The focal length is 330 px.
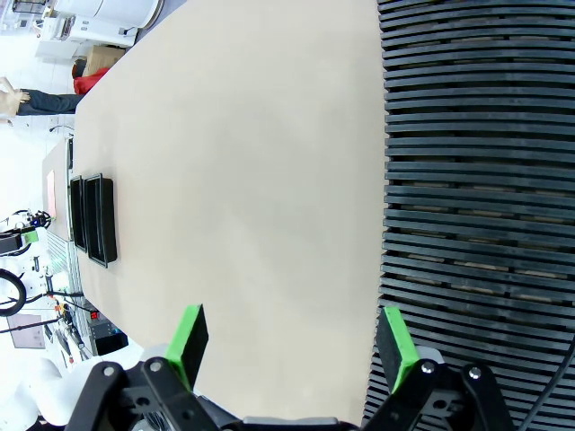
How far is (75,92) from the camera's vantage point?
2485 millimetres

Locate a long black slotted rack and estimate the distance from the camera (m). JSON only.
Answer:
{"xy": [476, 180], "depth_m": 0.166}

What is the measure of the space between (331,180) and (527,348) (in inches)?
7.69

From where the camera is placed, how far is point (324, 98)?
255 mm

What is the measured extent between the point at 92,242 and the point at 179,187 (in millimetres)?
420

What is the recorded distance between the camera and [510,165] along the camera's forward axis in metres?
0.151

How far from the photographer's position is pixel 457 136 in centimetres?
17.7

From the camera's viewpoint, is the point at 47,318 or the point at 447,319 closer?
the point at 447,319

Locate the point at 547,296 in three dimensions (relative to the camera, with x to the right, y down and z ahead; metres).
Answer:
(0.152, 0.042, 0.140)

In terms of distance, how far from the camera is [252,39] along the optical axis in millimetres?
303

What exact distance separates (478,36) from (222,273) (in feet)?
1.105

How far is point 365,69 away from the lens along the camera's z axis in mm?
228

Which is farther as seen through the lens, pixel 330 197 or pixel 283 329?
pixel 283 329

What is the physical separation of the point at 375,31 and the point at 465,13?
0.267 ft

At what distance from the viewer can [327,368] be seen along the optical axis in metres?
0.278

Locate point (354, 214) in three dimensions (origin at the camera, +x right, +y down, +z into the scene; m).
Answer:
(0.053, -0.008, 0.249)

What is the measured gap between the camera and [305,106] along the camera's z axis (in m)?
0.268

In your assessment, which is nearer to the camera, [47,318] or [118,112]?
[118,112]
